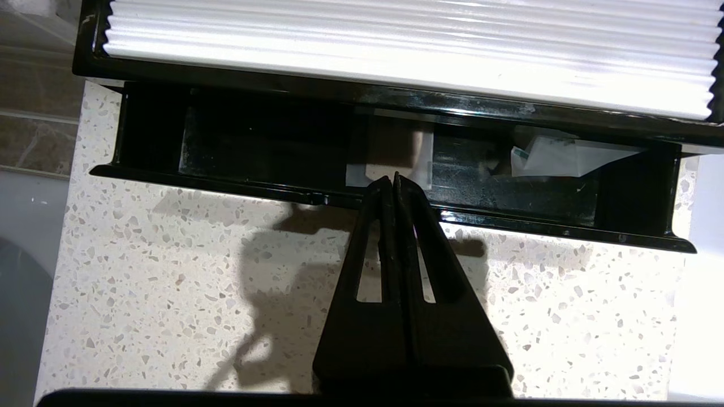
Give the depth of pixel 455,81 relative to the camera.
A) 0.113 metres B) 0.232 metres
A

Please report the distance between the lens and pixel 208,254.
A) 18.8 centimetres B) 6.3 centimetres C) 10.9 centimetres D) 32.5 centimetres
A

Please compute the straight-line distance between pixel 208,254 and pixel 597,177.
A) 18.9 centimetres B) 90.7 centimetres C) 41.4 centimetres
A

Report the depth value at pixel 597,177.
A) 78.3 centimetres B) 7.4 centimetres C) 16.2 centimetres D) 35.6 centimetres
C

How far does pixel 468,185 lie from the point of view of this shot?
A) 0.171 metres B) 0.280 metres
A

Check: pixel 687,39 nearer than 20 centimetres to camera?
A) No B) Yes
B

